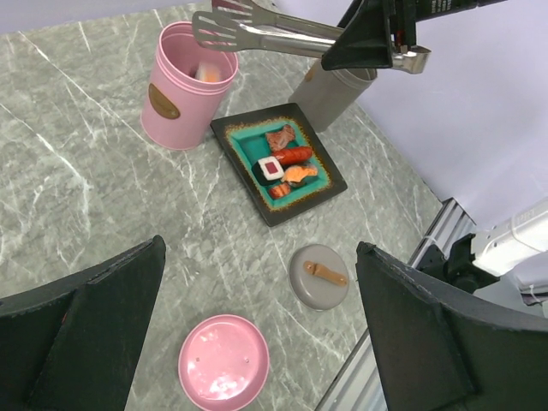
What distance separates the spot at pixel [334, 297] from the spot at pixel [410, 198], in centimeters? Digits only.
36.7
How far from the camera would you say the grey canister seen at [330, 96] is, in centimeters? Digits only. Not visible? Then just say "unknown".
62.7
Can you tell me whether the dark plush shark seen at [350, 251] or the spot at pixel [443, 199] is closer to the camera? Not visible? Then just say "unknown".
unknown
